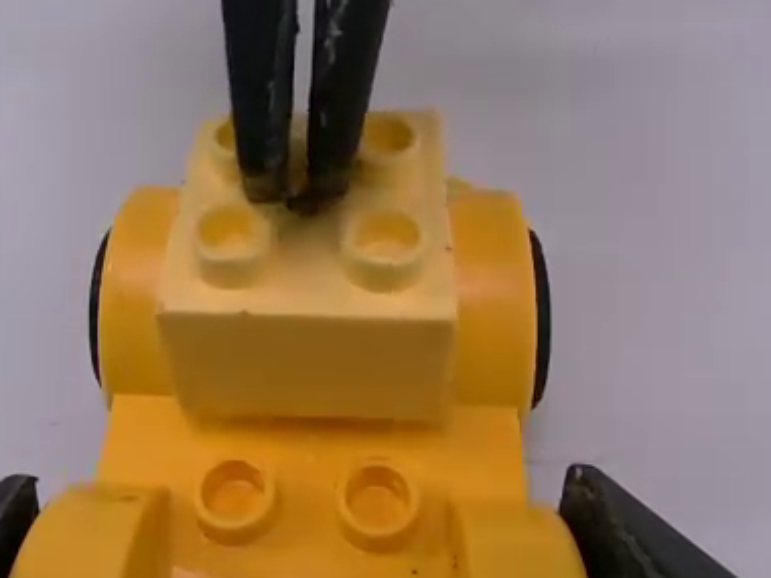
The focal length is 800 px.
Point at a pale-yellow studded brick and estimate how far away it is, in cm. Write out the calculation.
Location: (309, 364)
Endpoints: (165, 266), (453, 266)
Apparent size = 453 - 165 = 288 px
Real size ≈ 3.1 cm
Distance = focal length × real size / apparent size = 800 × 3.1 / 288 = 8.6 cm
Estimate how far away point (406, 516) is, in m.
0.085
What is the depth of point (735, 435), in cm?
11.5
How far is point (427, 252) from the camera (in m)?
0.084
